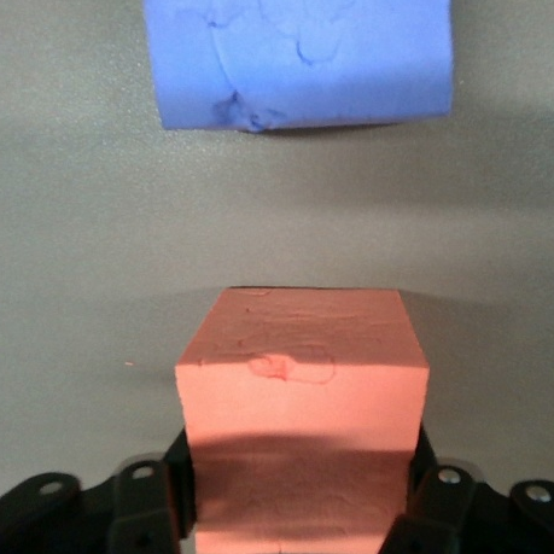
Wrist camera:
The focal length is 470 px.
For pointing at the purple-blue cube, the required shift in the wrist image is up.
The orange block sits 6 cm from the gripper's fingertips.
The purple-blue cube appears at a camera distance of 9 cm.
